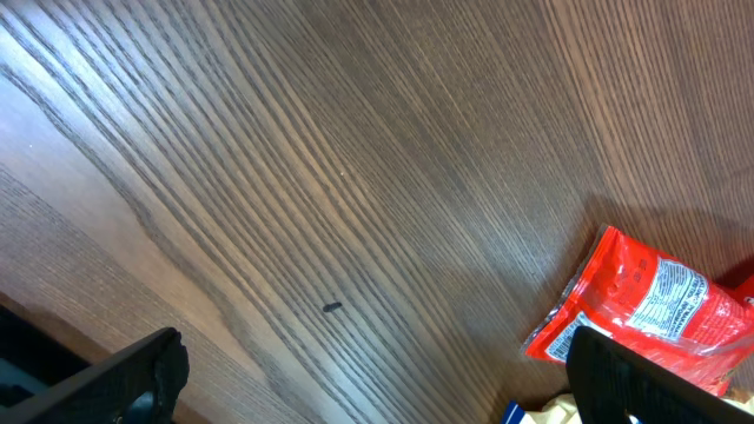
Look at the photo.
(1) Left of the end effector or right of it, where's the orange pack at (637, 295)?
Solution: Right.
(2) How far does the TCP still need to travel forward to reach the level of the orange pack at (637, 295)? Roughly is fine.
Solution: 12 cm.
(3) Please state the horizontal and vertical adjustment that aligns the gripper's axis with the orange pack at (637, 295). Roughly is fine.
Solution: 16 cm right and 8 cm down.
